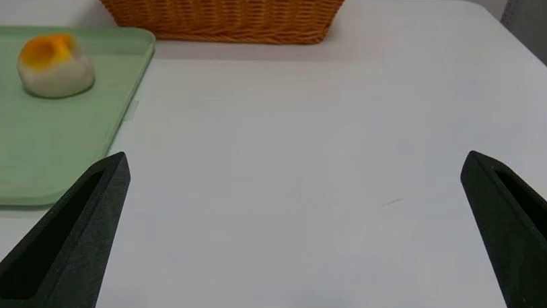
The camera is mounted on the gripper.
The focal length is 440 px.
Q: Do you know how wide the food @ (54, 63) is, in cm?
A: About 5.9 centimetres.
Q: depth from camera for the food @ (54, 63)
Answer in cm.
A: About 35.5 centimetres.
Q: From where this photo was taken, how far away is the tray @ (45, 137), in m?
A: About 0.331 metres.
